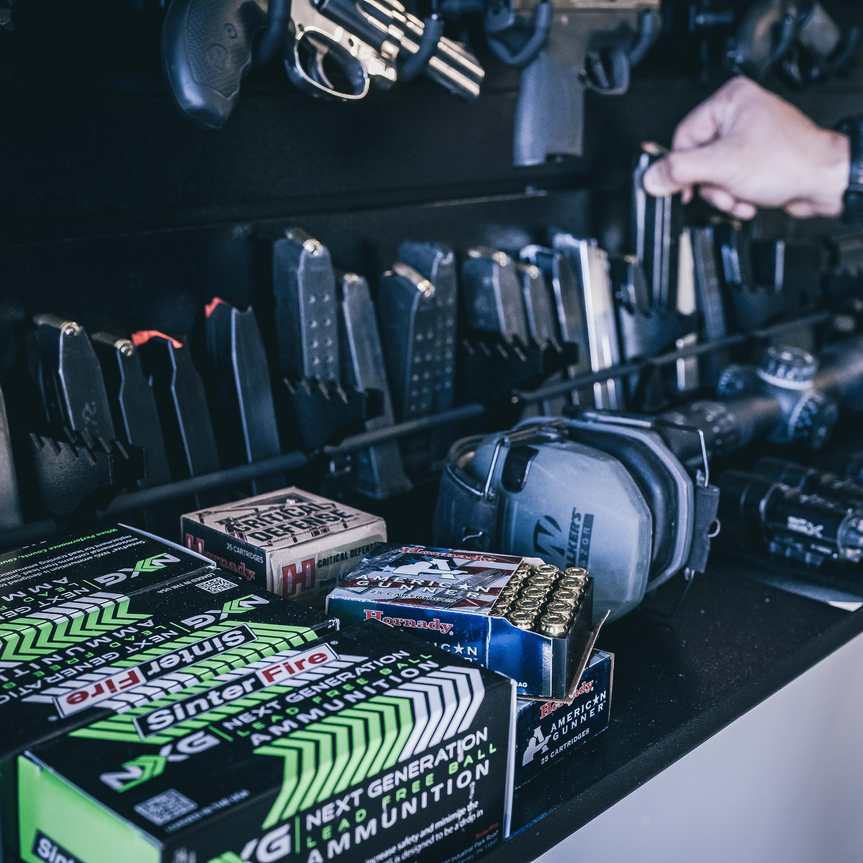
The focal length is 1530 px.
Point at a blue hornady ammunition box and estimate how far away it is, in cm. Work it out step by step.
Pixel: (463, 613)
Edge pixels: (354, 569), (584, 663)
Apparent span = sqrt((584 - 354)^2 + (663 - 569)^2) = 248 px
Real span ≈ 11.5 cm
Distance = focal length * real span / apparent span = 1530 * 11.5 / 248 = 70.9 cm
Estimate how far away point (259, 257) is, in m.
0.937
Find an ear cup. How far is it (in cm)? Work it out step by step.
Pixel: (652, 485)
Edge pixels: (588, 413), (687, 560)
Apparent span = sqrt((687 - 588)^2 + (560 - 413)^2) = 177 px
Real span ≈ 9.4 cm
Distance = focal length * real span / apparent span = 1530 * 9.4 / 177 = 81.3 cm
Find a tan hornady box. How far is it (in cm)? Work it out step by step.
Pixel: (284, 540)
Edge pixels: (180, 529), (385, 540)
Apparent span = sqrt((385 - 180)^2 + (540 - 529)^2) = 205 px
Real span ≈ 10.4 cm
Distance = focal length * real span / apparent span = 1530 * 10.4 / 205 = 77.6 cm
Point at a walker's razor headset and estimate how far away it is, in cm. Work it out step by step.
Pixel: (583, 501)
Edge pixels: (441, 483), (712, 519)
Apparent span = sqrt((712 - 441)^2 + (519 - 483)^2) = 273 px
Real span ≈ 14.5 cm
Distance = focal length * real span / apparent span = 1530 * 14.5 / 273 = 81.3 cm
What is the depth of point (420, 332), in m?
0.981
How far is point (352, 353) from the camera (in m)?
0.946
